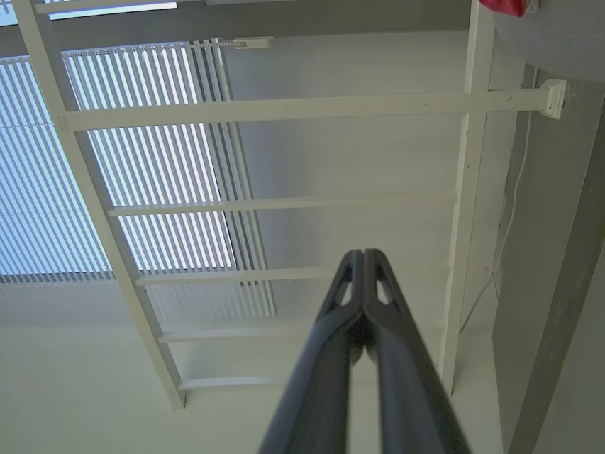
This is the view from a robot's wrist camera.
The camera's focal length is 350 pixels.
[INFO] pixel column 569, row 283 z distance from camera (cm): 65.6
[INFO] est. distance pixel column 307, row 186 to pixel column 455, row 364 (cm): 73.7
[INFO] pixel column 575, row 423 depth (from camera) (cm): 70.8
